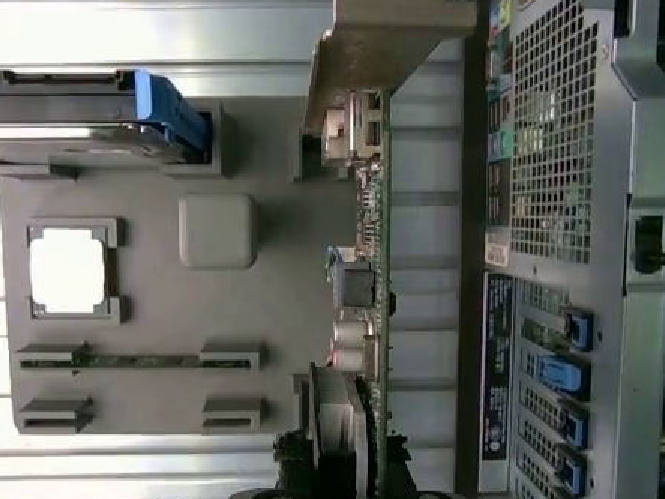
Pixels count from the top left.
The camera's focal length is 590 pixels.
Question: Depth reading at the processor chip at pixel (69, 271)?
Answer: 34.4 centimetres

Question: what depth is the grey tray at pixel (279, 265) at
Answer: 36.8 centimetres

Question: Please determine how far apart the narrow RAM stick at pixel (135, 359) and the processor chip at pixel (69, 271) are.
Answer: 6.6 centimetres

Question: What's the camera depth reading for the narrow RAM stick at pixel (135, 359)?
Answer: 35.4 centimetres

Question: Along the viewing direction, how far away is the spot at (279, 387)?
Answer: 37.2 centimetres

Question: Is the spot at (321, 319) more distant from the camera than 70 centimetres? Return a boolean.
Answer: False

